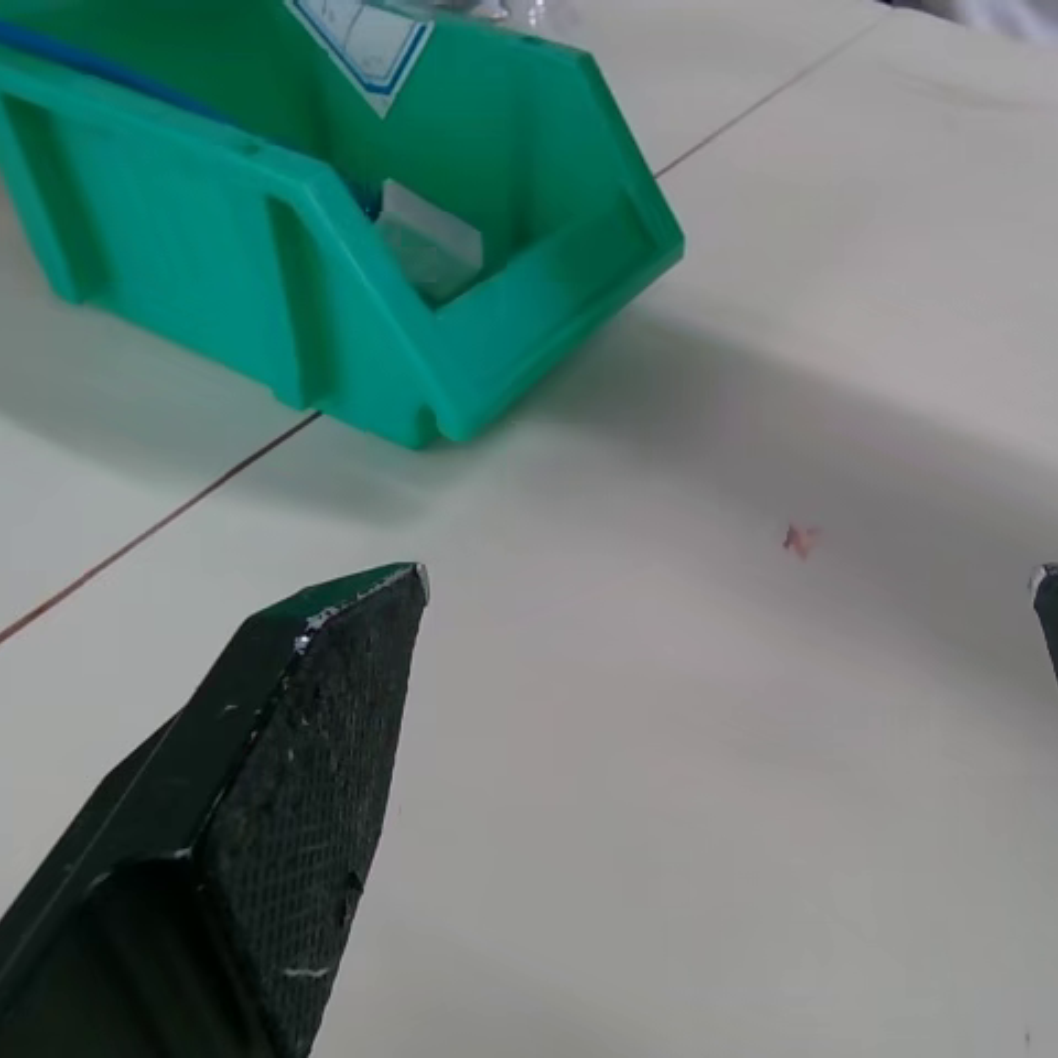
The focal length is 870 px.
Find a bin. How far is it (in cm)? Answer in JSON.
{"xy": [340, 245], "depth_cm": 18.8}
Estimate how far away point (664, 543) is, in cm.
22.0
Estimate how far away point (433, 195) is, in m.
0.298
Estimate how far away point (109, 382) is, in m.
0.247
